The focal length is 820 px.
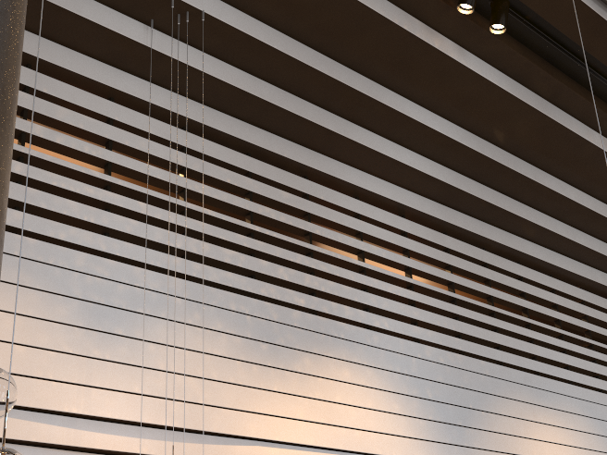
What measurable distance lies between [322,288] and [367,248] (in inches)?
32.6

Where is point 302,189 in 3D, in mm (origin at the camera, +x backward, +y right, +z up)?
(-6852, -9, 312)

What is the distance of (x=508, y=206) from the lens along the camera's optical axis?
808 centimetres

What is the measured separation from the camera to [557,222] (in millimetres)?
8606

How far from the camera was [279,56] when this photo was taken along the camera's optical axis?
6194 mm

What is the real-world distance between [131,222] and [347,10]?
7.14 feet

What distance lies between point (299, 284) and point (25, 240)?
2.15 metres

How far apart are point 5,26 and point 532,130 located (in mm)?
6901

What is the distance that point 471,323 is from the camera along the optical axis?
775 cm

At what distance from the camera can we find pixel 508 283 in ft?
27.4

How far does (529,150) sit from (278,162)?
255 centimetres

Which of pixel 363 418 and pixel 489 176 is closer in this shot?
pixel 363 418

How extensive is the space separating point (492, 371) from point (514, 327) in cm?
70

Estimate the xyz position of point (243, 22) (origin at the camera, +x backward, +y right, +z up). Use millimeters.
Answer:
(-5977, -416, 1431)

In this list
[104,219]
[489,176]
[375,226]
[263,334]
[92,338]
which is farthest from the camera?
[489,176]

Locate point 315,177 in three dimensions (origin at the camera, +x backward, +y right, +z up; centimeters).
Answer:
(-701, 11, 42)

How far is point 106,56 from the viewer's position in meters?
5.85

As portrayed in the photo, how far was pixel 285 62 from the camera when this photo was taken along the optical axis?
20.5 feet

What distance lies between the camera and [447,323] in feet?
24.1

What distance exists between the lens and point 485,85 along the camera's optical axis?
688cm

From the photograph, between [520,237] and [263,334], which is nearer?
[263,334]

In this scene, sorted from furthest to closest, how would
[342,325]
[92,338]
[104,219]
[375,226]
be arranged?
[375,226], [342,325], [104,219], [92,338]

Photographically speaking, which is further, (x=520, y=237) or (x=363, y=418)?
(x=520, y=237)
